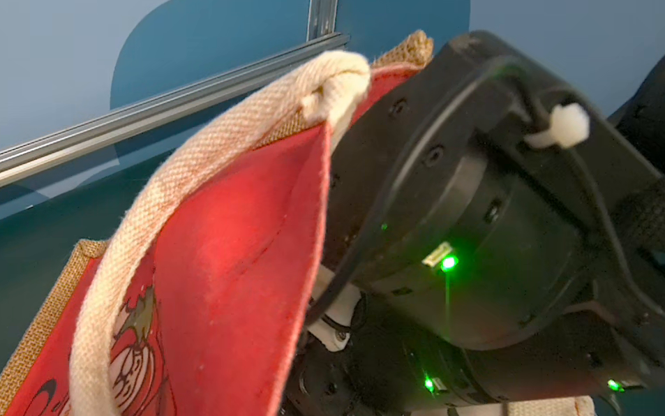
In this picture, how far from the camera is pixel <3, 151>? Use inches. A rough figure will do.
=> About 20 inches.
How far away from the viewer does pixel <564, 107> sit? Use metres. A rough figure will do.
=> Looks like 0.13 metres.
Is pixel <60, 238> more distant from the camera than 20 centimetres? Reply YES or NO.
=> YES
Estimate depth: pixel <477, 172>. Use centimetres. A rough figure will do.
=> That's 13 centimetres.
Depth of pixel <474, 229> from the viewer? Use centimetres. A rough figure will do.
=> Its depth is about 13 centimetres.
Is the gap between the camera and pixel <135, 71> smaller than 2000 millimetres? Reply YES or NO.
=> YES
